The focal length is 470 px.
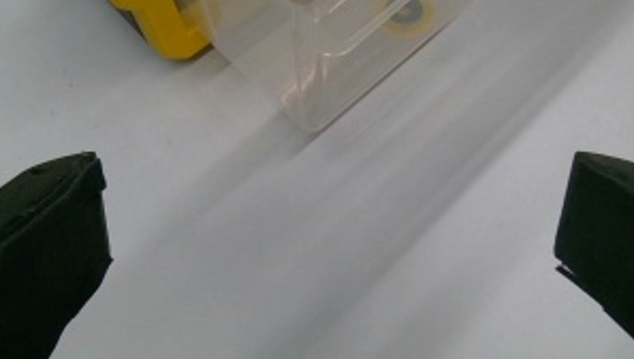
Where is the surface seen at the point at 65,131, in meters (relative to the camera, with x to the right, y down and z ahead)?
(-0.134, -0.026, 0.240)

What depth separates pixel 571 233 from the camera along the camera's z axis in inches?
3.57

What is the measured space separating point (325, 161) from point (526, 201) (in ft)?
0.301

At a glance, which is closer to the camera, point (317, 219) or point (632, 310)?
point (632, 310)

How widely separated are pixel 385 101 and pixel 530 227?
0.292 feet

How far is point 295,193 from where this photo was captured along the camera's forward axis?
8.50 inches

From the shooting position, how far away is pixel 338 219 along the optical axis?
210mm

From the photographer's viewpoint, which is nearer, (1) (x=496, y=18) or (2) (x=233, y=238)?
(2) (x=233, y=238)

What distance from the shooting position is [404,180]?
21.6 cm

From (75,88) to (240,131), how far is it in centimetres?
10.2

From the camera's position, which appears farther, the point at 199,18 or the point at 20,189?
the point at 199,18

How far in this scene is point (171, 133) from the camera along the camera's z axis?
0.771 feet

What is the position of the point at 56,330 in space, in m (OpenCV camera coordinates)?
(-0.042, 0.025, 0.074)

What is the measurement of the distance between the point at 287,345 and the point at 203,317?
0.121 feet

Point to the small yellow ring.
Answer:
(406, 13)

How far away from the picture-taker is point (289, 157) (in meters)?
0.224

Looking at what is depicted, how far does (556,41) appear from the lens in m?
0.246

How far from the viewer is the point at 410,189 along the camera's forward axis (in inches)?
8.44
